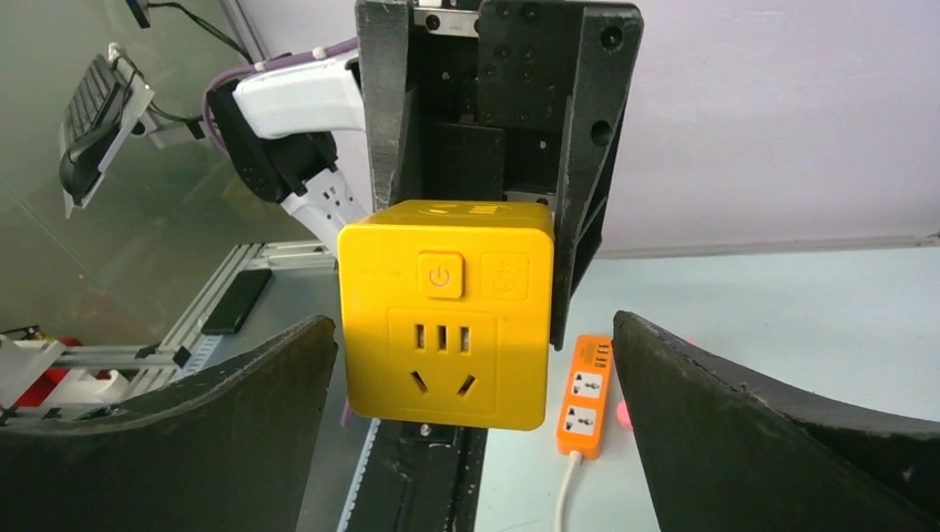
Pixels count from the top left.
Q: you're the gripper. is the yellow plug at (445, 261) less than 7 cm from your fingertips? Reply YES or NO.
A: YES
